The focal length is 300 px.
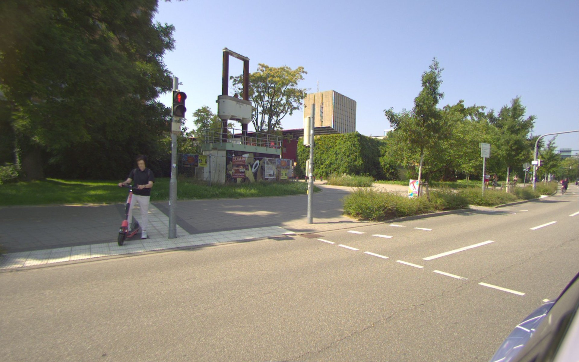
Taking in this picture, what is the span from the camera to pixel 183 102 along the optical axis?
21.3ft

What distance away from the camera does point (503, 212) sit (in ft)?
41.7

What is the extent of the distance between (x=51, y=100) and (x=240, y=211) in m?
7.78

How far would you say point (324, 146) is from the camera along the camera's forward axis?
130 feet

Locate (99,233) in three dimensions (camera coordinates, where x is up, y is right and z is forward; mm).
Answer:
(-1237, -4237, 6824)

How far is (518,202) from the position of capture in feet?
59.6

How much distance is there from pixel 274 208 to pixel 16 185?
11779 millimetres

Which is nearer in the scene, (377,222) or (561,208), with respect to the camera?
(377,222)

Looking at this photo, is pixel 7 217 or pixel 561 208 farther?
pixel 561 208

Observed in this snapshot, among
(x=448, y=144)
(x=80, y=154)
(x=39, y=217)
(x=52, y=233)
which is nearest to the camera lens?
(x=52, y=233)

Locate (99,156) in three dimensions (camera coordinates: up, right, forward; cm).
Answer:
(126, -1133, 1820)

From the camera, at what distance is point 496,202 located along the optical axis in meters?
16.6

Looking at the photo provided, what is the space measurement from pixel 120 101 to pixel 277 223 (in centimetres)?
899

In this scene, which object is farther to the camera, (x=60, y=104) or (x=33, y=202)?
(x=60, y=104)

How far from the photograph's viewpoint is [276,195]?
15001mm

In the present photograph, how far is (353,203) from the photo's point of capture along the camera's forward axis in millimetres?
10606

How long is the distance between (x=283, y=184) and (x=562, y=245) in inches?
536

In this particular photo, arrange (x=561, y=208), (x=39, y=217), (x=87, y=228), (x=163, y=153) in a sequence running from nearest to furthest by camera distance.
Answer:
(x=87, y=228), (x=39, y=217), (x=561, y=208), (x=163, y=153)

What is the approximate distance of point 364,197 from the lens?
1065 cm

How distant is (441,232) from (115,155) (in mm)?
19429

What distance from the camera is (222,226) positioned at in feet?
26.3

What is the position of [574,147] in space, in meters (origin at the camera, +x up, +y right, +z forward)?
(5.77, 57.15, 59.34)

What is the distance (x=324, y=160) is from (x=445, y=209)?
2666 centimetres
